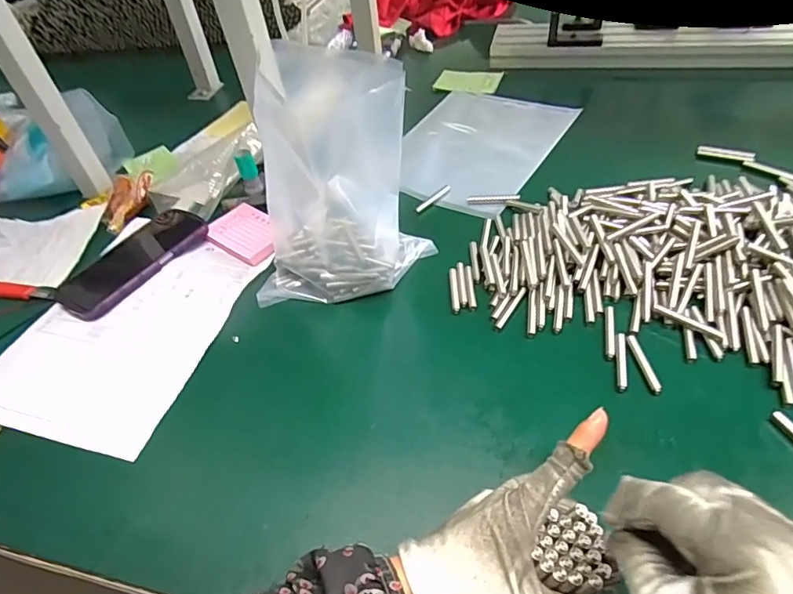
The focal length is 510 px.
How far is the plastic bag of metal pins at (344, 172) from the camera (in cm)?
45.3
